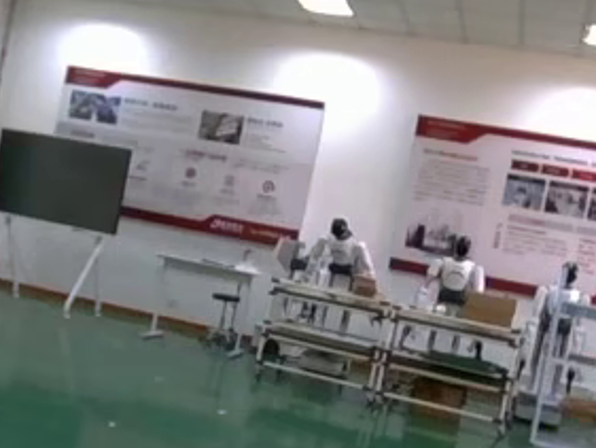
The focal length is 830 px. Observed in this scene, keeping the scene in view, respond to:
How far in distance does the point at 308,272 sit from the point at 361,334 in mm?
683

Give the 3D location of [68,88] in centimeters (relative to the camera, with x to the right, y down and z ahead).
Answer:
(-223.1, -130.8, 815.3)

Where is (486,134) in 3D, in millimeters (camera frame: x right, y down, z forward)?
(1623, -755, 7291)

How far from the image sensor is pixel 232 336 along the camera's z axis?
7.16 meters

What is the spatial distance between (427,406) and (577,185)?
7.725 ft

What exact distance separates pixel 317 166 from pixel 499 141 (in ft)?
5.25

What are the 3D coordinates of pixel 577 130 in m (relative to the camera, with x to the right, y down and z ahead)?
(2.365, -0.777, 7.159)

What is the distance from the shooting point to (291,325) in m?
6.60

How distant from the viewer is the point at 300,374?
259.84 inches

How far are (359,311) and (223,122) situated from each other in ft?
7.77

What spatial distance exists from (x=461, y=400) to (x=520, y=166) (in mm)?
2178

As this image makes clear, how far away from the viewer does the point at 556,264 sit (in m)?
7.02

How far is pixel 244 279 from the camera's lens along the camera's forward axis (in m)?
7.24

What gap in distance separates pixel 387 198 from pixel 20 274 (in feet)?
11.59

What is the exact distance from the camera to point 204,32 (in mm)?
7953

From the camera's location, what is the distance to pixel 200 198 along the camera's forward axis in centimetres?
772.3

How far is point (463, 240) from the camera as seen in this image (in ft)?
22.88

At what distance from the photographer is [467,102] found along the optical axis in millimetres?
7415
